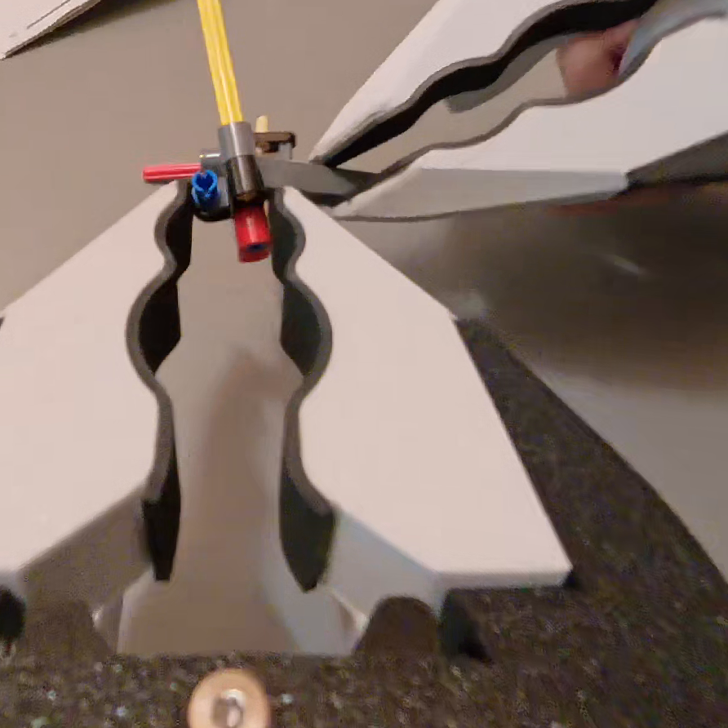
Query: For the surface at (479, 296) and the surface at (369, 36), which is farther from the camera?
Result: The surface at (369, 36)
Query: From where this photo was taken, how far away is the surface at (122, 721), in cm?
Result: 5.2cm
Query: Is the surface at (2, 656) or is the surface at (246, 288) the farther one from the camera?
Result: The surface at (246, 288)
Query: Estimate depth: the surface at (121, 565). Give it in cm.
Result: 7.0cm
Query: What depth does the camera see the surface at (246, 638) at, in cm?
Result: 16.2cm
